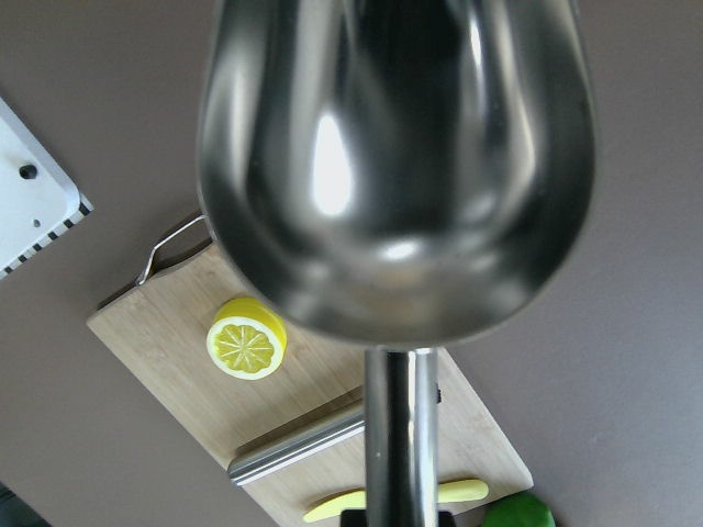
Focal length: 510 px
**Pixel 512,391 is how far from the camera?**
approx. 420 mm

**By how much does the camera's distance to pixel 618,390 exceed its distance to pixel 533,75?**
approx. 295 mm

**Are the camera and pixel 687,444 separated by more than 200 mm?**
yep

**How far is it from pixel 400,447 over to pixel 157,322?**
approx. 339 mm

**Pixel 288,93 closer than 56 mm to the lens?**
nope

